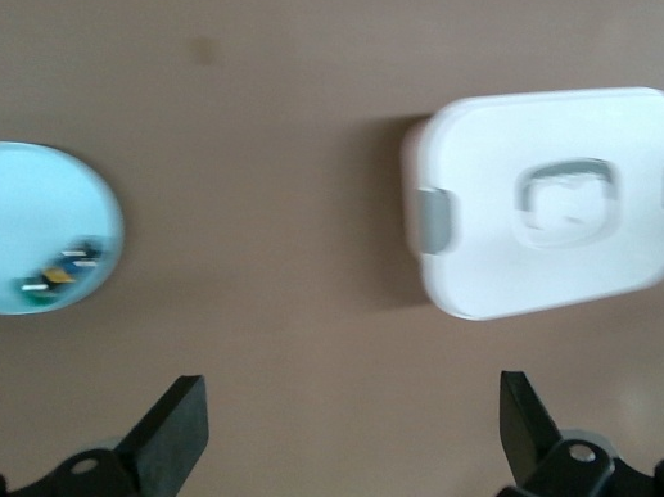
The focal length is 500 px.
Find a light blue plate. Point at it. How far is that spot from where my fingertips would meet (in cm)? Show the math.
Where the fingertips would meet: at (356, 382), depth ≈ 16.4 cm
Light blue plate: at (40, 200), depth ≈ 53.5 cm
Forward = object depth − fingertip depth = 53.5 − 16.4 = 37.1 cm
Right of the fingertips ≈ -36.7 cm
Down from the fingertips ≈ -5.5 cm
Straight-line distance = √(forward² + right² + down²) = √(37.1² + (-36.7)² + (-5.5)²) = 52.5 cm
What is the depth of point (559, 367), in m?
0.775
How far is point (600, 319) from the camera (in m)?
0.783
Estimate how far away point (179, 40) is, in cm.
55.0
